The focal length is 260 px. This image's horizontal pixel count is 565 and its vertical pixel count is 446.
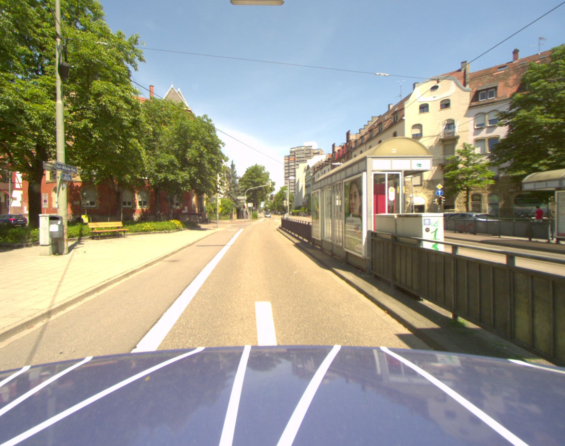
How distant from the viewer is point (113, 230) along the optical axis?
43.9 ft

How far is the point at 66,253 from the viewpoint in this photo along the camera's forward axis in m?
8.13

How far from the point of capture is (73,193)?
2744cm

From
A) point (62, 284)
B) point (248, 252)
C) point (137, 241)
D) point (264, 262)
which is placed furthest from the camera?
point (137, 241)

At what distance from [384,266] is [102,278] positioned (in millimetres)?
6336

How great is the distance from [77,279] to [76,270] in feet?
3.19

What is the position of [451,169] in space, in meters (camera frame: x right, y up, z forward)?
(22.54, 7.33, 39.28)

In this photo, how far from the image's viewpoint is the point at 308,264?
8.47 metres

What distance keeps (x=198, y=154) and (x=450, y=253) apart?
16.6m

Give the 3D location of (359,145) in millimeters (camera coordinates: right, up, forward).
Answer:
(15794, 16555, 58514)

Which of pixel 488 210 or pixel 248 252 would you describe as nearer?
pixel 248 252

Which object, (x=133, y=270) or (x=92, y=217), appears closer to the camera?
(x=133, y=270)

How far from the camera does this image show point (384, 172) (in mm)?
5880

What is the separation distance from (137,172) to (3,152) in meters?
6.25

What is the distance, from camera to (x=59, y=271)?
251 inches

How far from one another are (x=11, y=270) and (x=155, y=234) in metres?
9.99

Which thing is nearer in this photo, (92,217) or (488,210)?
(92,217)

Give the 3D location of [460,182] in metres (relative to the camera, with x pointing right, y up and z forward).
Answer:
(20.86, 4.92, 34.77)

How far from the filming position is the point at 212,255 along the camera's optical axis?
9919mm

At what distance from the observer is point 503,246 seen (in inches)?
484

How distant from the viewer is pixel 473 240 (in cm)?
1449

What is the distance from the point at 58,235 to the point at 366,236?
890cm

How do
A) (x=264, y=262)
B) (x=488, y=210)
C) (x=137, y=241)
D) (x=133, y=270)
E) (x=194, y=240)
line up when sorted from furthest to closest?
(x=488, y=210), (x=194, y=240), (x=137, y=241), (x=264, y=262), (x=133, y=270)
